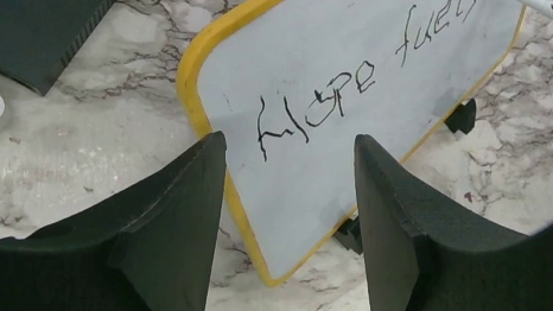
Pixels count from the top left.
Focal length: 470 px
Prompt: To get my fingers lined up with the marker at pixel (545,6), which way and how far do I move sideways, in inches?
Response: Maybe 6 inches to the right.

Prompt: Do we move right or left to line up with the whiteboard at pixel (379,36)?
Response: Right, that's it.

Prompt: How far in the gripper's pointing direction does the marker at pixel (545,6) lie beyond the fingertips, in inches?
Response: 6 inches in the pointing direction.

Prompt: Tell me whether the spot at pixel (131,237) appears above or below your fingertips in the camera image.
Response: In the camera image, the spot at pixel (131,237) is below the fingertips.

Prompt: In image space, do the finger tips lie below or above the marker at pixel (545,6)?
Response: The finger tips appear below the marker at pixel (545,6) in the 2D image.

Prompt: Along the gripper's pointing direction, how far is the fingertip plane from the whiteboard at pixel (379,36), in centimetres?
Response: 8 centimetres from the fingertips.

